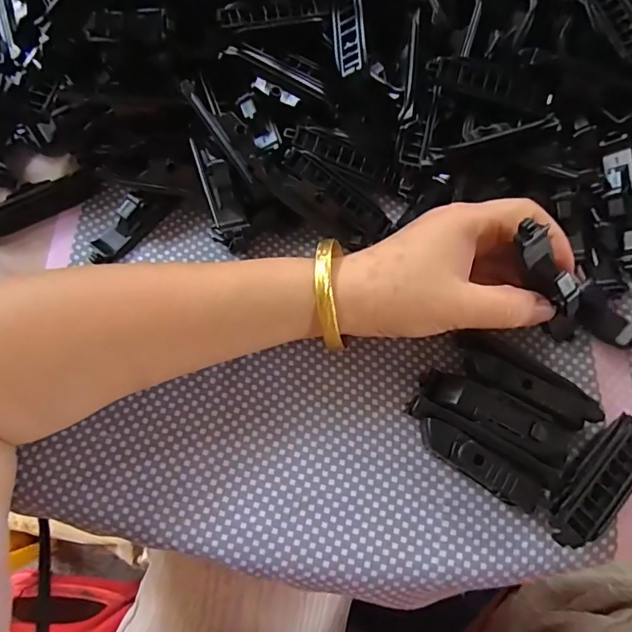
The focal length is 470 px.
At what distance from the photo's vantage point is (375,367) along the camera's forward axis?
26.3 centimetres

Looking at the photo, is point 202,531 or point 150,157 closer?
point 202,531

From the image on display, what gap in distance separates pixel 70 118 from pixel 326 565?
298mm

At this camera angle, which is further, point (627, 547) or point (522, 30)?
point (522, 30)

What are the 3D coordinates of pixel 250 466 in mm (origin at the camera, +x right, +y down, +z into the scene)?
(-34, 78, 250)

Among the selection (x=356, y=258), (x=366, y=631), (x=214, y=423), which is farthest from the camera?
(x=366, y=631)

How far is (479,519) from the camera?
0.24 metres

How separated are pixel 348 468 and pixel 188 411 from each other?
91 mm

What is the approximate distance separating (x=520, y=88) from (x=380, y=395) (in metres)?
0.20

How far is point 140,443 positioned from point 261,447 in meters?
0.06

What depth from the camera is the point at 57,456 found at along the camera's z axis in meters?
0.25

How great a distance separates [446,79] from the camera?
272 millimetres

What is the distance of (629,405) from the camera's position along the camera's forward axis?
0.852 feet

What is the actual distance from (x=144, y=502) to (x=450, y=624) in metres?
0.57

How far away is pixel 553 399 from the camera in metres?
0.24

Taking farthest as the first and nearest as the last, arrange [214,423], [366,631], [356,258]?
[366,631]
[214,423]
[356,258]

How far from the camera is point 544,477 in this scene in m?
0.23

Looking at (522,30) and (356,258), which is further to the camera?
(522,30)

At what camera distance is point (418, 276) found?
21.5 centimetres

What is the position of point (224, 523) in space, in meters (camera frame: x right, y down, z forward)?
(-0.046, 0.104, 0.242)

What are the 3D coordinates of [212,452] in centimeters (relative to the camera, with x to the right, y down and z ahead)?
(-5.4, 7.1, 25.1)

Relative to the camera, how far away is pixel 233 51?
0.27 metres
